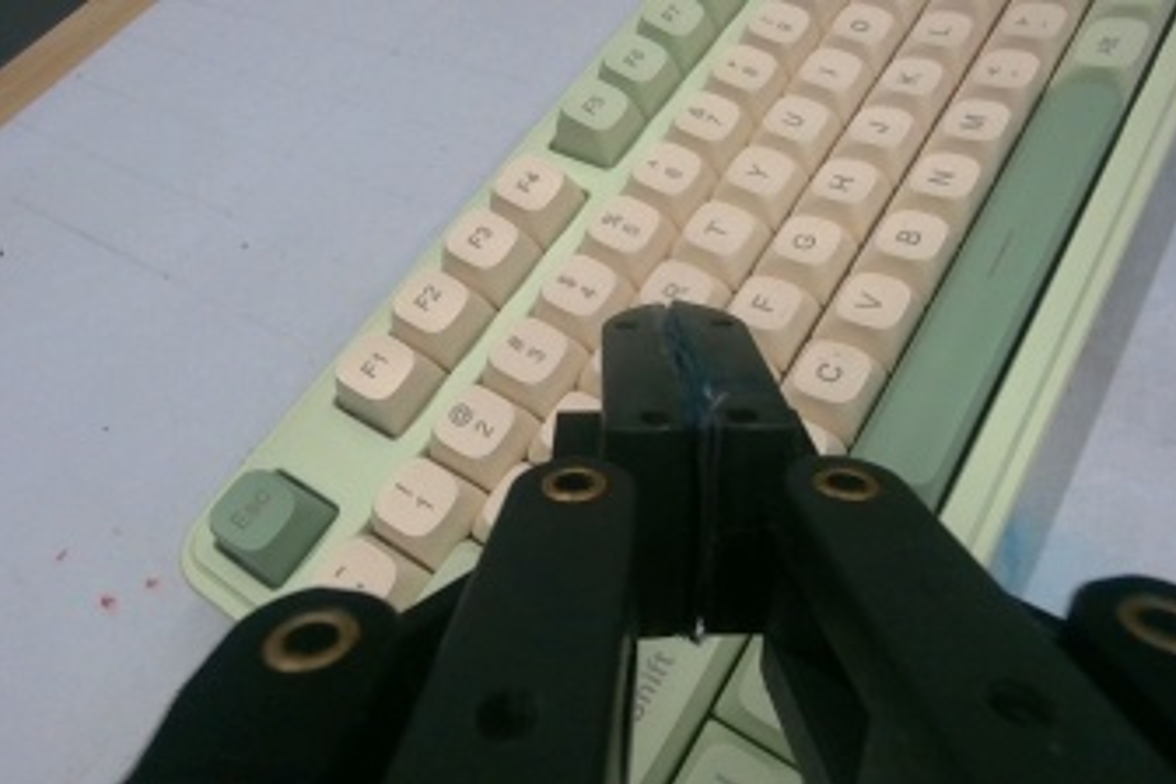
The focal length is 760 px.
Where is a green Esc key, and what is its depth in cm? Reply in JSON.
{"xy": [271, 523], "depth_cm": 14.6}
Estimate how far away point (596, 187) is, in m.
0.19
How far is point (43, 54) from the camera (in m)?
0.38
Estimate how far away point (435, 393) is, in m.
0.17
